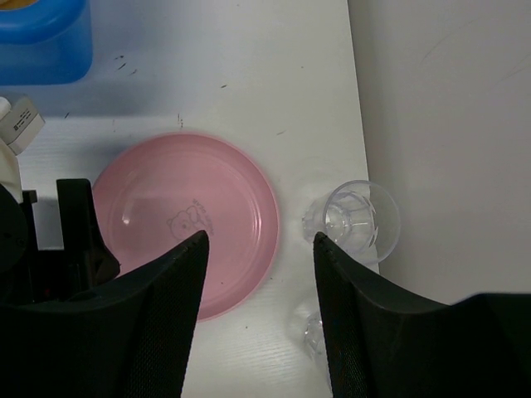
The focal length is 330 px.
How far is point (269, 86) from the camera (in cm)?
40.3
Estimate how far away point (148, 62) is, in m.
0.372
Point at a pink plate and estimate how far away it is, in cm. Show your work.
Location: (177, 186)
Opposite edges: (106, 169), (270, 264)
Size in pixels = √((270 − 106)² + (264 − 169)²) = 190 px
Actual size ≈ 20.0 cm
Distance from the camera = focal length × actual size ÷ size in pixels = 330 × 20.0 ÷ 190 = 34.7 cm
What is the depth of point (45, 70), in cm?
30.5
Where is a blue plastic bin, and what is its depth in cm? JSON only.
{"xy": [46, 35], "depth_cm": 21.9}
